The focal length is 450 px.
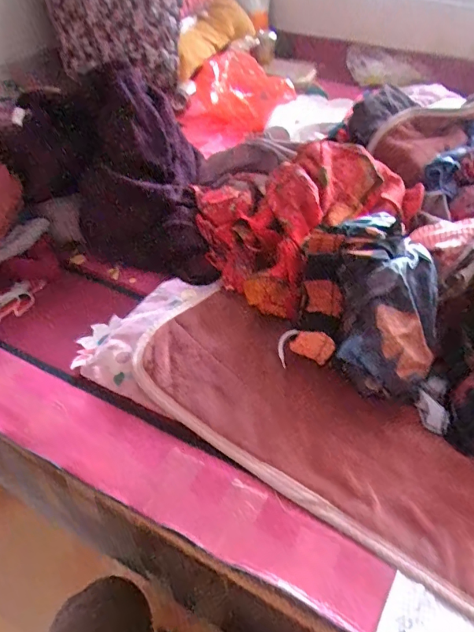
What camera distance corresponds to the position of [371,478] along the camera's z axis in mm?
511

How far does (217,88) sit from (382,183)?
2.207 ft

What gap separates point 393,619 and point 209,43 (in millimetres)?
1530

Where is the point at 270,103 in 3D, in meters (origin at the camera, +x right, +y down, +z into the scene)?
(0.096, -0.602, 1.271)

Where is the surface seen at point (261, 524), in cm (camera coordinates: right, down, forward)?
(2.6, 22.0, 47.5)

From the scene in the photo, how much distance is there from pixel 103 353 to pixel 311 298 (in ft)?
0.968

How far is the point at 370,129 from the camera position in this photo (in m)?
0.935

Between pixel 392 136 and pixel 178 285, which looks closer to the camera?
pixel 178 285

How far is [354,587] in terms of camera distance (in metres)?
0.436

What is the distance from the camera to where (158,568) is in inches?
26.28

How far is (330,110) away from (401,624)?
134.9 centimetres

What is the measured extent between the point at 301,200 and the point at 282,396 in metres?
0.311

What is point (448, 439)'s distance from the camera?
21.42 inches

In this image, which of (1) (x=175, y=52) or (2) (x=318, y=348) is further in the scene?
(1) (x=175, y=52)

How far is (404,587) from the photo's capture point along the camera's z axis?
43.5 cm

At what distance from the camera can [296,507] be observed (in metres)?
0.491

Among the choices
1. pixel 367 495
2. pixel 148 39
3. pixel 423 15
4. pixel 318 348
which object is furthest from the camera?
pixel 423 15

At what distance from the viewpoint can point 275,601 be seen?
16.90 inches

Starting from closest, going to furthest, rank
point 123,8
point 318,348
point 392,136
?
point 318,348, point 392,136, point 123,8

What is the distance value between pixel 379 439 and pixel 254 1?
1536 mm

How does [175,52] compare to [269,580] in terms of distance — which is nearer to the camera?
[269,580]

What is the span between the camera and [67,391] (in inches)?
23.10

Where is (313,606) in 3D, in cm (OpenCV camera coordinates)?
(7.0, 27.0, 41.6)
